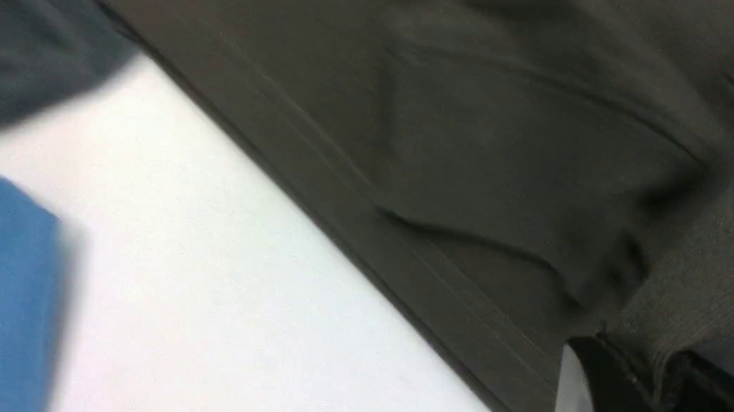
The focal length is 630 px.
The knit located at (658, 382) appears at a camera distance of 9.8 centimetres.
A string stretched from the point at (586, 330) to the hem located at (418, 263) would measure 6.0 centimetres.
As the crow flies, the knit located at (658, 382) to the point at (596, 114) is 12.3 centimetres.
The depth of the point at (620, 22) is 19.9 centimetres.
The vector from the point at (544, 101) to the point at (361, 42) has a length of 6.8 centimetres.
